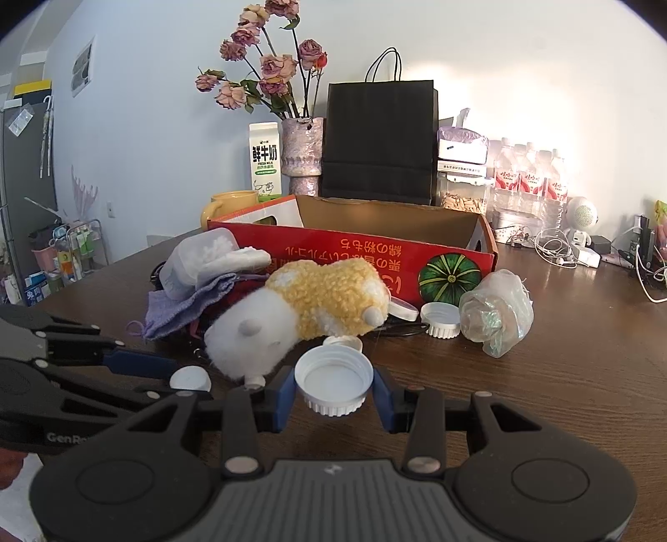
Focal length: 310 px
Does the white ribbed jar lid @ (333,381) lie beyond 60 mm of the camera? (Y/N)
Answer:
Y
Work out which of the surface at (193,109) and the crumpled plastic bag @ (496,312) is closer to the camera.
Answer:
The crumpled plastic bag @ (496,312)
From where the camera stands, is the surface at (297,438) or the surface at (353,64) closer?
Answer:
The surface at (297,438)
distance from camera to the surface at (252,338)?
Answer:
188 mm
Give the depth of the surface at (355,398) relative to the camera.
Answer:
121 mm
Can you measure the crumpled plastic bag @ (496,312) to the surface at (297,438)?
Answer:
169 mm
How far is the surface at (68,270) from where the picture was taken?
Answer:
1292 mm
